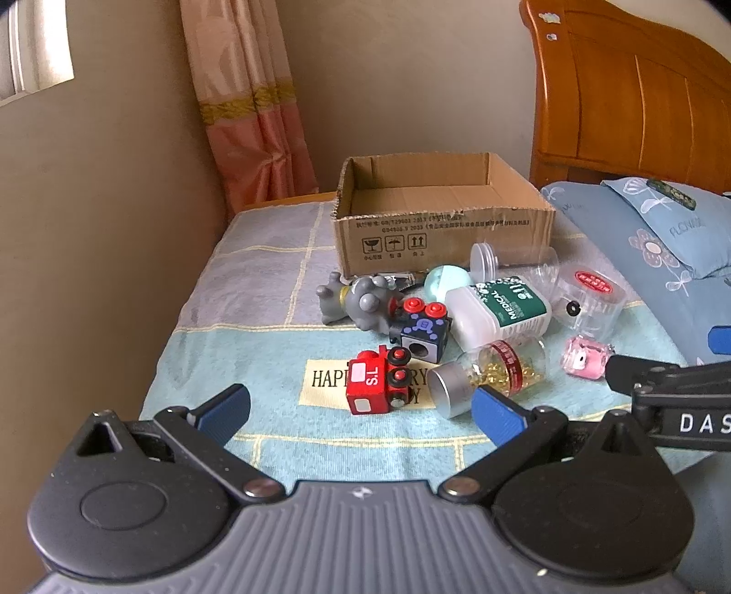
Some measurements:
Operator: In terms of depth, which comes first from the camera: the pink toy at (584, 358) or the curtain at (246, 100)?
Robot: the pink toy
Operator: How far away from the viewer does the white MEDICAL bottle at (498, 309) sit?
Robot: around 27.2 centimetres
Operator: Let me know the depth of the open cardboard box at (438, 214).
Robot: around 33.6 centimetres
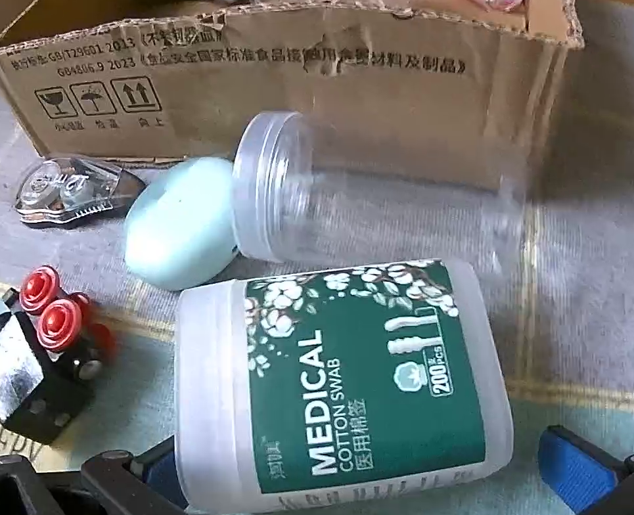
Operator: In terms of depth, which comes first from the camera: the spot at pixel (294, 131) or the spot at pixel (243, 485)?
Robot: the spot at pixel (243, 485)
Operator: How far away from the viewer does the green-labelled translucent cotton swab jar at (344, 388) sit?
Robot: around 11.4 centimetres
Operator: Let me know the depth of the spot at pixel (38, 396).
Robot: around 14.2 centimetres
